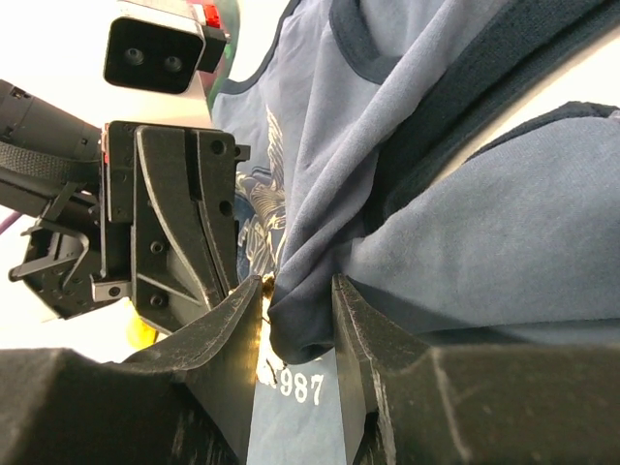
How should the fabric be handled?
Pinch the cloth firmly but lift it gently so it doesn't snag or stretch.
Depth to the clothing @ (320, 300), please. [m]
Approx. 0.148 m.
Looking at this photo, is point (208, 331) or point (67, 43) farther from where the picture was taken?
Point (67, 43).
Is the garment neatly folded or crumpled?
Crumpled and bunched up
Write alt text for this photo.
Robot grippers handle a dark blue-grey printed garment on a white surface.
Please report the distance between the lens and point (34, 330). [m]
Approx. 0.710 m.
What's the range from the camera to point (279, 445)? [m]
Approx. 0.229 m.
